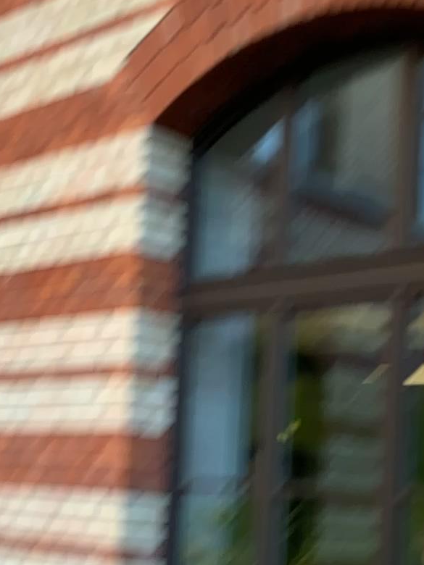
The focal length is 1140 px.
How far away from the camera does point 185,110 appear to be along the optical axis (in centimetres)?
494

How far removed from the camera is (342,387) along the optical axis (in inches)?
167

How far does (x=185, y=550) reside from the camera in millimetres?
4700

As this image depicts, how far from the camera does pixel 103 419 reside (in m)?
4.85

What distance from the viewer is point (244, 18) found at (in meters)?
4.69

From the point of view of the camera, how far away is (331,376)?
14.2ft

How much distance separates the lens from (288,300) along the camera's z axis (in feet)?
15.0

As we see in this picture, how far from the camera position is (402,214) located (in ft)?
13.8
